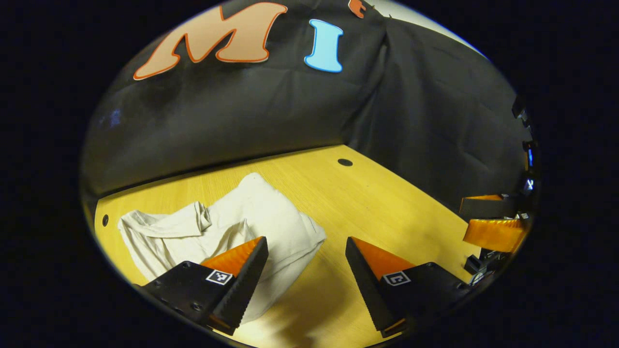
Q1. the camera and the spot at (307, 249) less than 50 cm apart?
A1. yep

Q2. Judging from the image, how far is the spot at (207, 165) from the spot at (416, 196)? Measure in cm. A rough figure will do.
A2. around 58 cm

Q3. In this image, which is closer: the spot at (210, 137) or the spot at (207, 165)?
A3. the spot at (210, 137)

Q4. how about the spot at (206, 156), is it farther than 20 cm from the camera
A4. yep

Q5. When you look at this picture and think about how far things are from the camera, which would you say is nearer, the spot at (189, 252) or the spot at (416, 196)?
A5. the spot at (189, 252)

